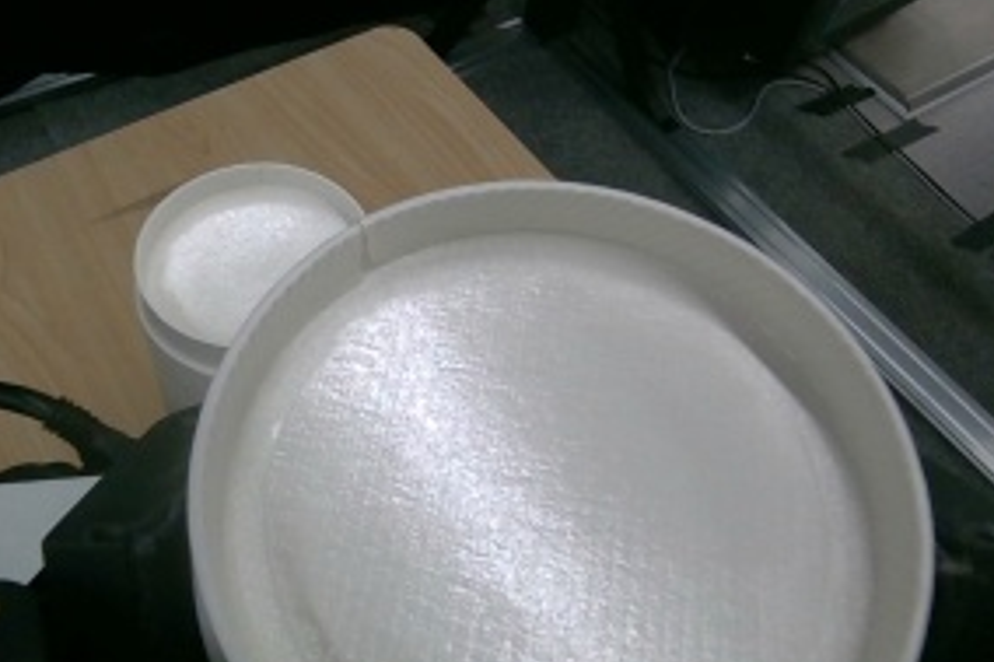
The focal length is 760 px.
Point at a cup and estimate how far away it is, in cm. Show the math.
Position in the image: (236, 225)
Edges: (148, 338), (295, 169)
Size in the image = sqrt((295 - 148)^2 + (338 - 169)^2) = 224 px
Real size: about 6.1 cm
Distance = focal length * real size / size in the image = 760 * 6.1 / 224 = 20.7 cm
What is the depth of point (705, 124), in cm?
149.7
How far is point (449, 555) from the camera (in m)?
0.08
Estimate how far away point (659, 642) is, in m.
0.07
